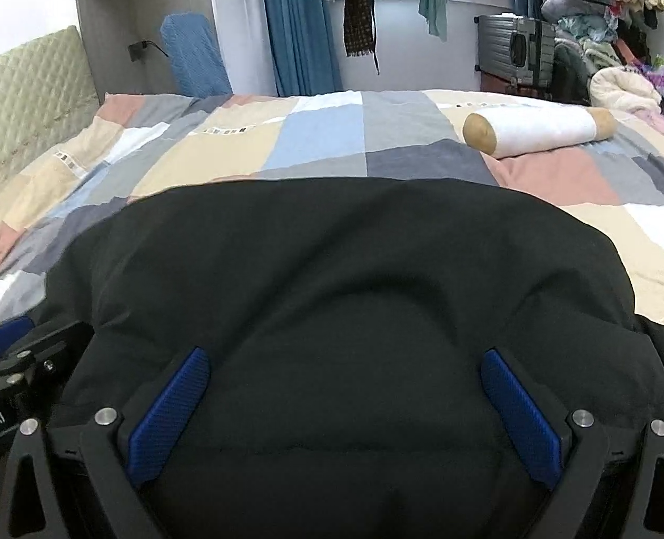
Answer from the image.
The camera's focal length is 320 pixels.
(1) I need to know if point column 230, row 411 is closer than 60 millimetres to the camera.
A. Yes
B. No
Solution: B
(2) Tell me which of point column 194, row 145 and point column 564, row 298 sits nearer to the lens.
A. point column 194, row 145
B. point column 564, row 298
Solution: B
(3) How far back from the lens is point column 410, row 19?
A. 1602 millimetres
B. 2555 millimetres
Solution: A
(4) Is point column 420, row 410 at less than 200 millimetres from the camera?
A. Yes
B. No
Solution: A
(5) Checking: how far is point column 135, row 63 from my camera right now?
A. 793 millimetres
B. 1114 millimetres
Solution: B
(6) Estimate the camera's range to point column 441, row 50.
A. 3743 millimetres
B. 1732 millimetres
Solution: B
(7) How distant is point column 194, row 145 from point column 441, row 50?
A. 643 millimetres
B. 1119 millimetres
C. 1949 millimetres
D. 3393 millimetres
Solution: C
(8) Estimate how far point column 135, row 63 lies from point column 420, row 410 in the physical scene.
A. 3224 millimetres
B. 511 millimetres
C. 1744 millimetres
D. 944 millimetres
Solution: C
